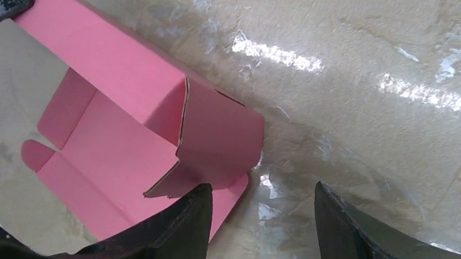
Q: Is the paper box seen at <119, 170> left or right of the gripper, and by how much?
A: Left: 4.1 inches
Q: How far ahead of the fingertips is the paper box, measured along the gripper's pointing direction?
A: 2.1 inches
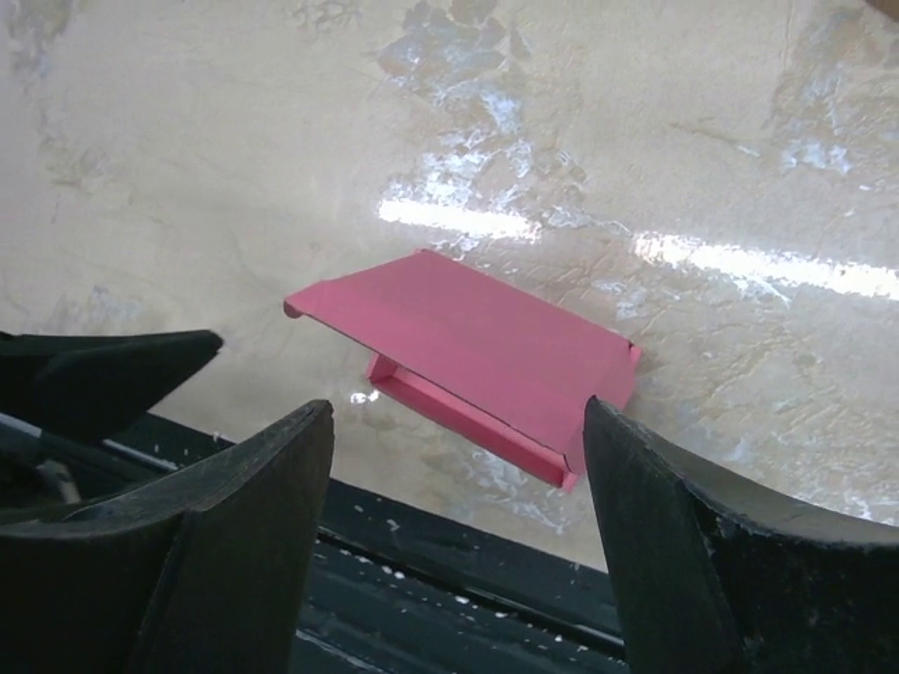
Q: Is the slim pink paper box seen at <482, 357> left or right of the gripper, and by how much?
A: Right: 0.4 inches
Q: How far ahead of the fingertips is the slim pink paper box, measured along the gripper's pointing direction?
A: 2.1 inches
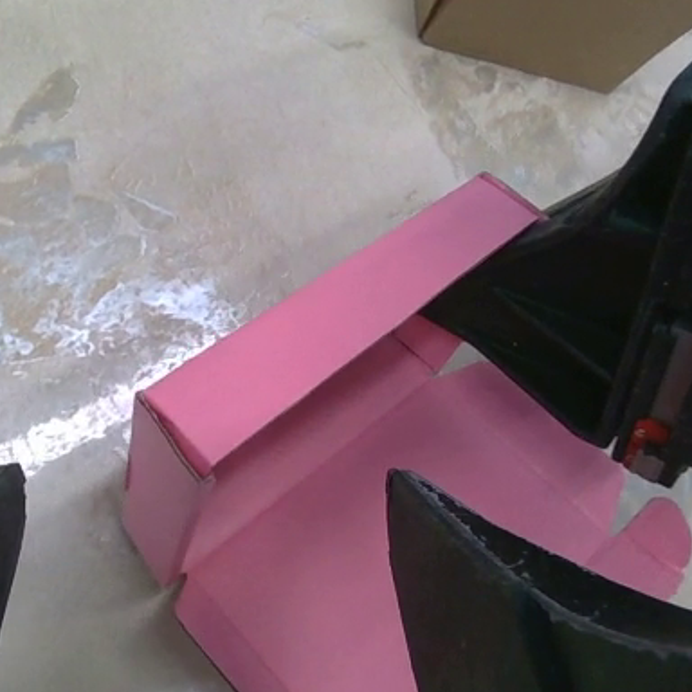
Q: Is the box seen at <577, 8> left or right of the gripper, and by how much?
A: Right: 6.0 inches
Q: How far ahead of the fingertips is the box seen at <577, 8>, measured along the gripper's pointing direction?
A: 9.0 inches
